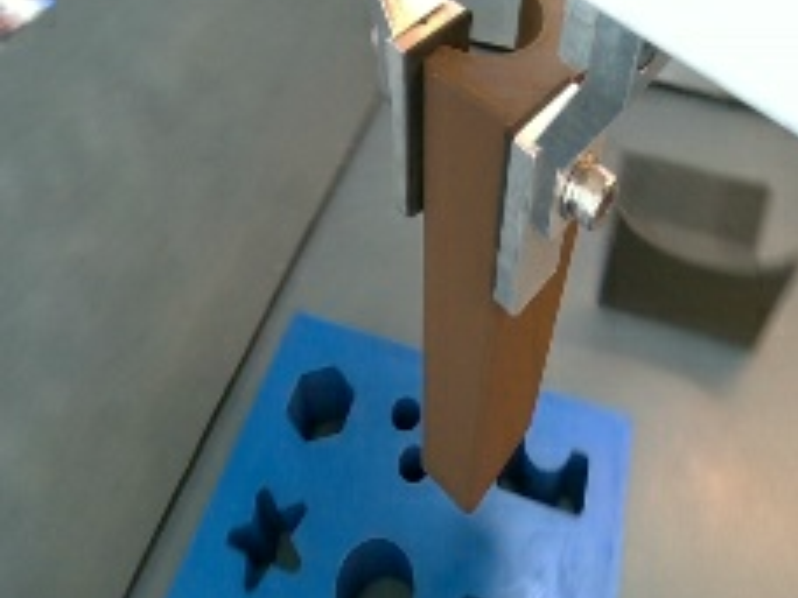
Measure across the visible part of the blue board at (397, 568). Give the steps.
Real size ≈ 23.3 cm
Opposite edges: (191, 549), (616, 589)
Apparent size = √((616 − 191)² + (589 − 549)²) = 427 px
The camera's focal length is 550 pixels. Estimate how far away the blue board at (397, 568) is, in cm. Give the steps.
Distance = focal length × real size ÷ apparent size = 550 × 23.3 ÷ 427 = 30.0 cm
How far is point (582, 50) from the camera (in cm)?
10.1
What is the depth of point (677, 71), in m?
0.56
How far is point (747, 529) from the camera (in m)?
0.35
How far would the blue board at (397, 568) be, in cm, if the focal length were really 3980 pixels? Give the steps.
Distance = focal length × real size ÷ apparent size = 3980 × 23.3 ÷ 427 = 217.2 cm
